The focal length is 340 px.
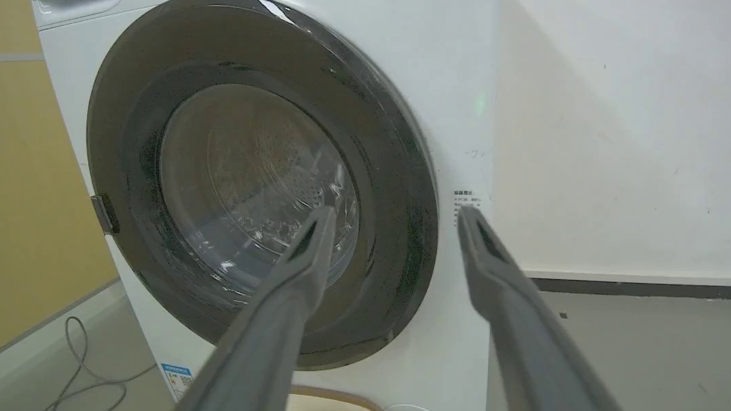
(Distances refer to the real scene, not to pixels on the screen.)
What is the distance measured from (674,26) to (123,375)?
148.5 centimetres

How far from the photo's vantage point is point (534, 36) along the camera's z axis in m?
0.695

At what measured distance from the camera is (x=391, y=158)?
13.43 inches

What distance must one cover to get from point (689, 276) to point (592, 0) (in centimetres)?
73.9

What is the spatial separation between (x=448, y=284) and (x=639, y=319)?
72.3cm

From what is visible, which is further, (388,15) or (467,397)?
(467,397)

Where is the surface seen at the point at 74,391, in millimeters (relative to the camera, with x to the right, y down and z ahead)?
(-701, 448, 823)

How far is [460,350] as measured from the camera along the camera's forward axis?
1.485 ft

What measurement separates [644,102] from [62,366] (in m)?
1.584

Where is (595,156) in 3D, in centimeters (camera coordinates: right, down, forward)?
(54.7, -11.8, 75.5)

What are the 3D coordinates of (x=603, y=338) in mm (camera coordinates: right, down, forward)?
(563, 319, 754)

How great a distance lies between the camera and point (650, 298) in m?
0.851

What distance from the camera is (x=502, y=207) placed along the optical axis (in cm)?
85.9

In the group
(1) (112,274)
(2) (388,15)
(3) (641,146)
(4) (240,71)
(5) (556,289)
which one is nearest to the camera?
(2) (388,15)

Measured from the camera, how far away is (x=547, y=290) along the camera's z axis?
2.996 feet

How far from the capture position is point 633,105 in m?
0.691

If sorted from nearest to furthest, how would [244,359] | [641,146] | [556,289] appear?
[244,359] → [641,146] → [556,289]

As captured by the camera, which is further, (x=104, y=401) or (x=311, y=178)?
(x=104, y=401)

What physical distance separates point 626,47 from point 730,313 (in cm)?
72.0

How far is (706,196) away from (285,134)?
3.149 ft

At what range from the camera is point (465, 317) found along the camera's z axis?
430mm

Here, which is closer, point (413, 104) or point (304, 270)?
point (304, 270)

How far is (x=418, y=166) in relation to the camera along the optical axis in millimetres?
331
